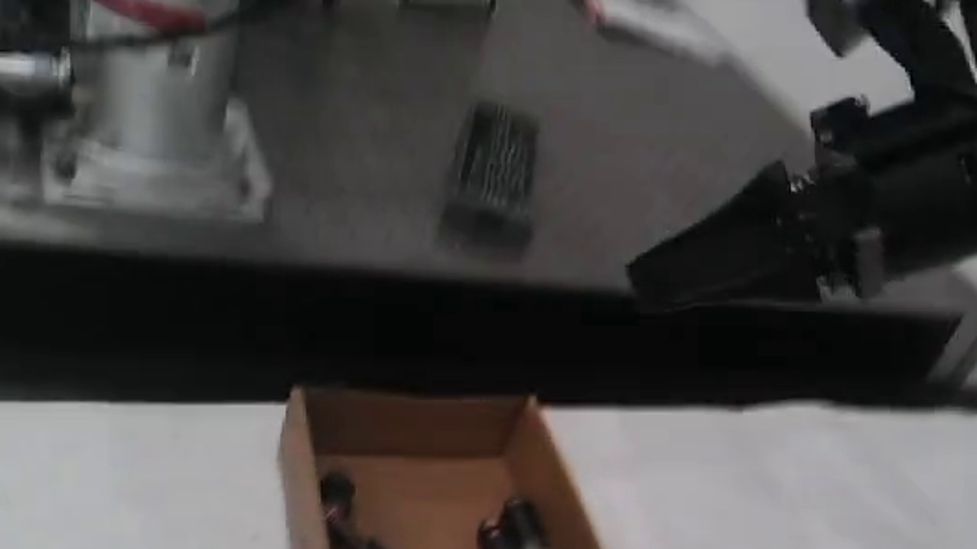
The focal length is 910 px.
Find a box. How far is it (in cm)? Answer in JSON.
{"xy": [434, 465], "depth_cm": 60.1}
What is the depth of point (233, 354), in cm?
60.2
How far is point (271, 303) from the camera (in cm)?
59.2
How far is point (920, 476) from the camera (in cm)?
87.0
